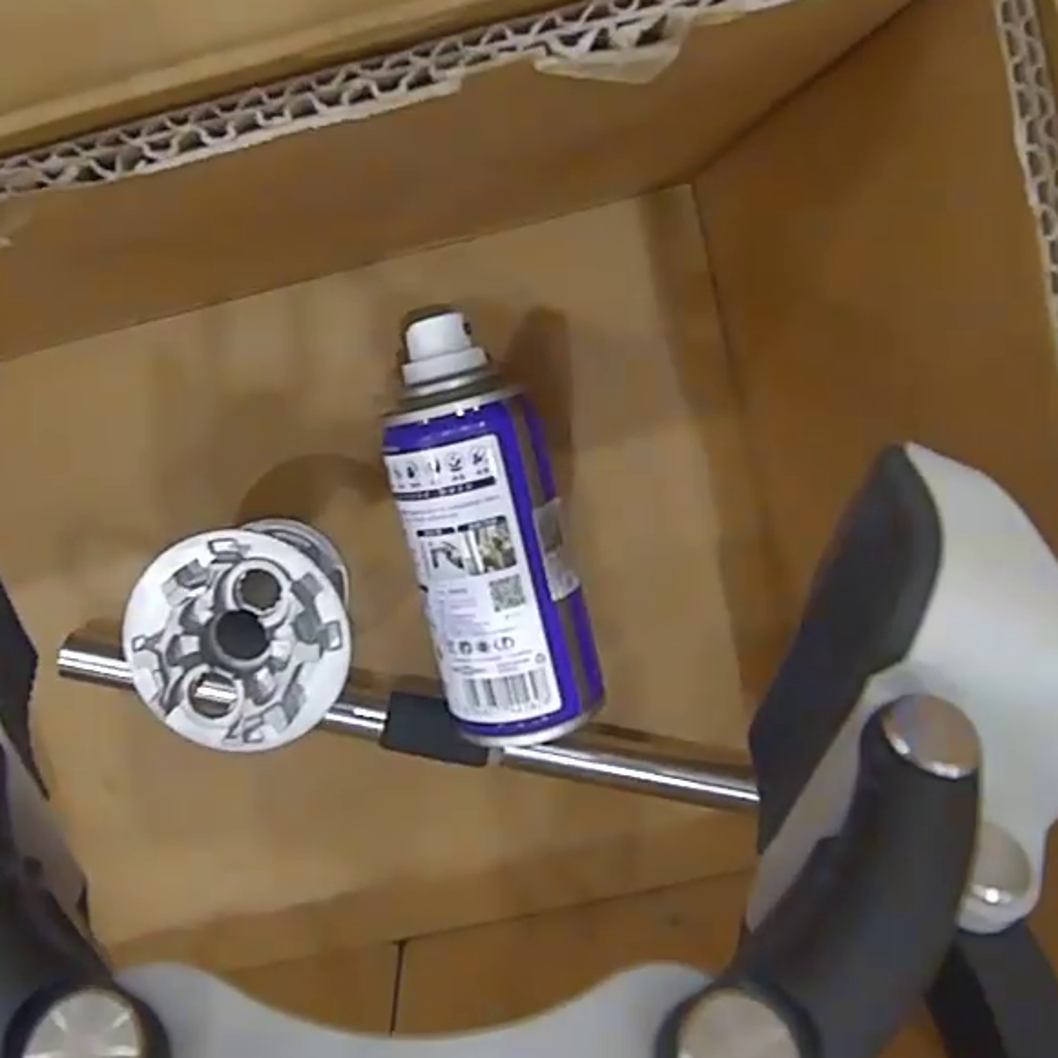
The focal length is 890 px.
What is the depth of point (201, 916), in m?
0.29
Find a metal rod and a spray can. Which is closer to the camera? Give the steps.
Metal rod: at (613, 756), depth ≈ 26.7 cm
Spray can: at (467, 460), depth ≈ 22.1 cm
Depths: 22.1 < 26.7
Closer: spray can
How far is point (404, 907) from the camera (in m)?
0.29
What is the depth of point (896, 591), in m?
0.08
